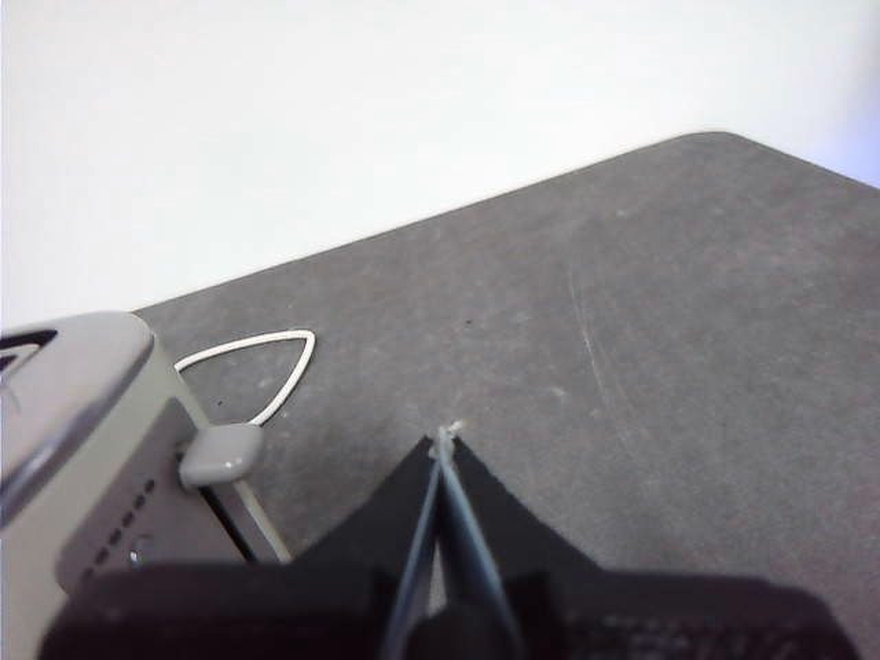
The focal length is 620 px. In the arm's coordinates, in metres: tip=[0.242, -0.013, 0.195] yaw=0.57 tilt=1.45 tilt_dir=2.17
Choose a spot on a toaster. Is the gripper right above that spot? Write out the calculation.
Toaster: pixel (76, 455)
Going straight down, the gripper lands: below the image
Error right in the image ~ -0.126 m
Error up in the image ~ 0.050 m
Image right, in the arm's axes = (cos(yaw), sin(yaw)) = (cos(0.57), sin(0.57)) = (0.842, 0.540)
Image up, in the arm's axes = (-sin(yaw), cos(yaw)) = (-0.540, 0.842)
Move = error right * image right + error up * image up = -0.126 * (0.842, 0.540) + 0.050 * (-0.540, 0.842) = (-0.133, -0.026) m
Goal = tip + move = (0.242, -0.013) + (-0.133, -0.026) = (0.109, -0.039) m
Distance to move = sqrt((-0.133)**2 + (-0.026)**2) = 0.136 m
Lined up (within 0.02 m)? 0.136 >= 0.02, so no
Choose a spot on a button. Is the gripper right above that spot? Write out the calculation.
Button: pixel (220, 455)
Going straight down, the gripper lands: below the image
Error right in the image ~ -0.102 m
Error up in the image ~ 0.080 m
Image right, in the arm's axes = (cos(yaw), sin(yaw)) = (cos(0.57), sin(0.57)) = (0.842, 0.540)
Image up, in the arm's axes = (-sin(yaw), cos(yaw)) = (-0.540, 0.842)
Move = error right * image right + error up * image up = -0.102 * (0.842, 0.540) + 0.080 * (-0.540, 0.842) = (-0.129, 0.012) m
Goal = tip + move = (0.242, -0.013) + (-0.129, 0.012) = (0.113, -0.001) m
Distance to move = sqrt((-0.129)**2 + 0.012**2) = 0.130 m
Lined up (within 0.02 m)? 0.130 >= 0.02, so no
